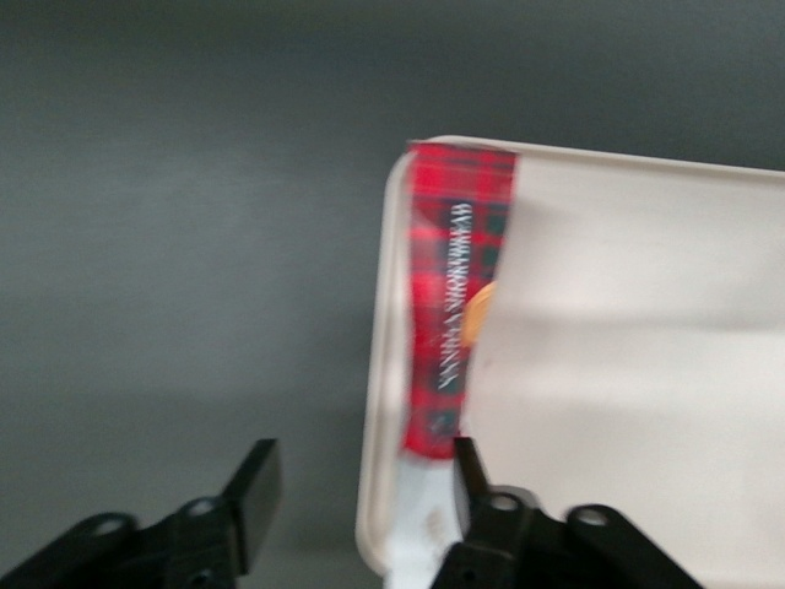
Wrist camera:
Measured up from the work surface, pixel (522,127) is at 0 inches.
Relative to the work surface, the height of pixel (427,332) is 4 inches.
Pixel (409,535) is 3 inches above the work surface.
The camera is 10 inches above the work surface.
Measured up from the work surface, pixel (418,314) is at 4 inches.
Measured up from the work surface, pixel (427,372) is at 4 inches.
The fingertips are 4 inches off the work surface.
